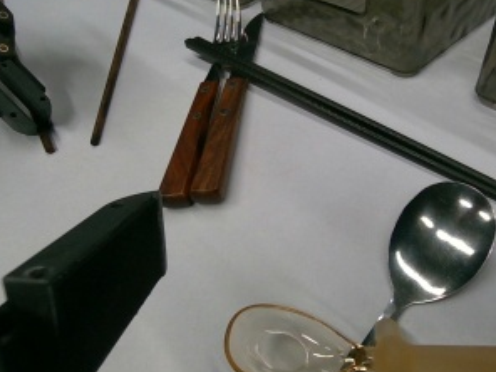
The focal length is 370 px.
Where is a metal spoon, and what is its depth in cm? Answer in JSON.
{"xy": [439, 243], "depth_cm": 14.0}
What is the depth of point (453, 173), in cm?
17.1
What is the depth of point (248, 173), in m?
0.19
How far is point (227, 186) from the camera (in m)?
0.19
